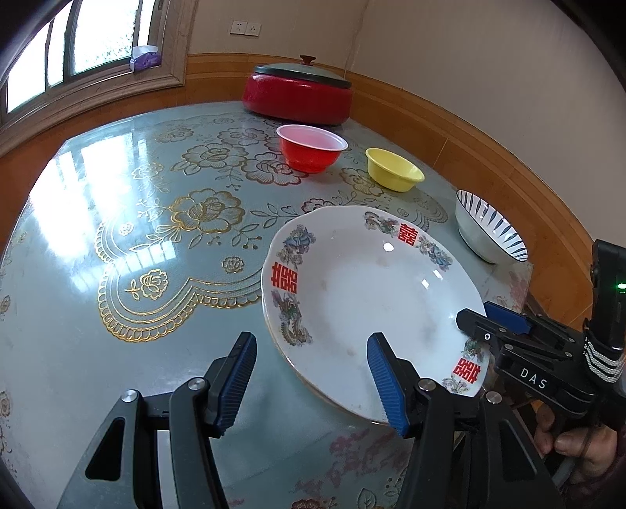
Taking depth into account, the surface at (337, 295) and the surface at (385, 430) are 11.8 cm apart.
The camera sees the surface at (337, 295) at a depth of 19.1 cm.
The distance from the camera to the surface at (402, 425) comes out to 6.3 cm.
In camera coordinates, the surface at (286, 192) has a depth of 31.6 cm.
